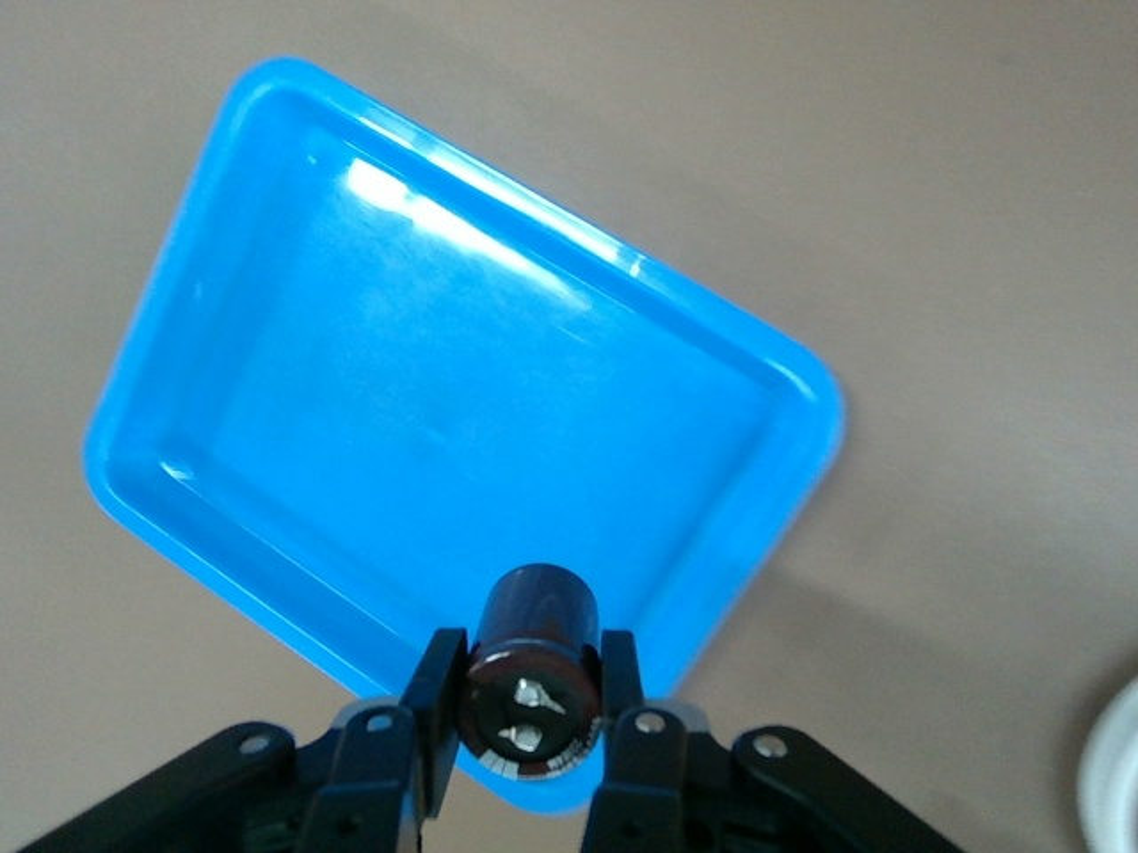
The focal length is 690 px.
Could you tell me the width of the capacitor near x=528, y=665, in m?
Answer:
roughly 0.027 meters
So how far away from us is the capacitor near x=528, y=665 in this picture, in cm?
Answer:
roughly 13.4 centimeters
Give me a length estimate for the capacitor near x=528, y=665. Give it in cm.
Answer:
roughly 4.8 centimeters
